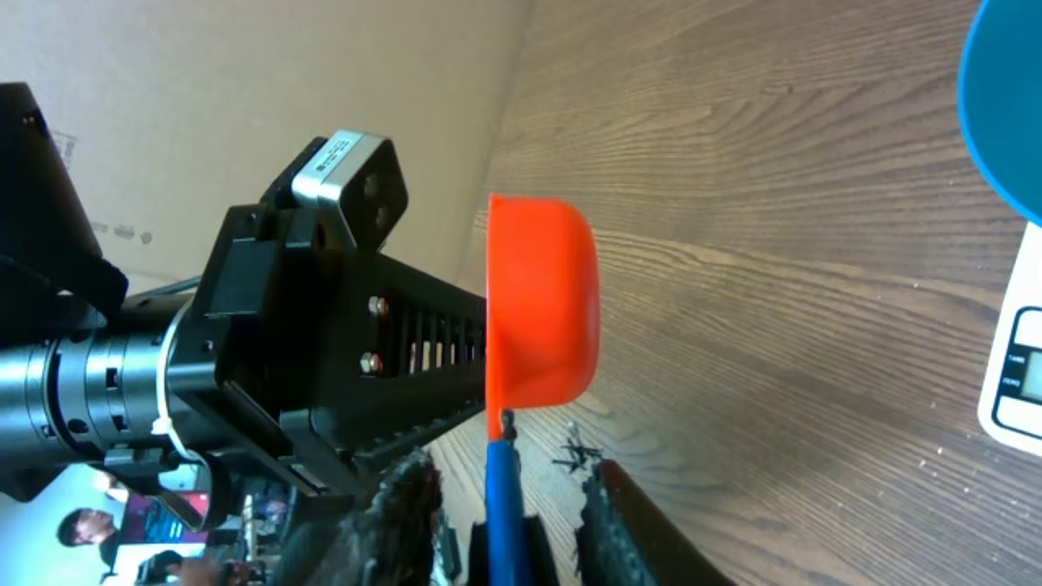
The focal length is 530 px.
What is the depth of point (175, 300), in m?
0.172
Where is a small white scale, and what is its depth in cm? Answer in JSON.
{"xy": [1011, 393], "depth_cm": 23.3}
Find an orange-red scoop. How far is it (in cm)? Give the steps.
Location: (544, 290)
Endpoints: (542, 406), (544, 201)
Size in pixels = √((544 − 542)² + (406 − 201)²) = 205 px
Actual size ≈ 5.6 cm
Depth = focal length × actual size ÷ size in pixels = 530 × 5.6 ÷ 205 = 14.5 cm
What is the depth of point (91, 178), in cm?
64.0
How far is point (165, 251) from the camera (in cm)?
68.1
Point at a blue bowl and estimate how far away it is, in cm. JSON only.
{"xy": [1000, 74], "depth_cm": 20.1}
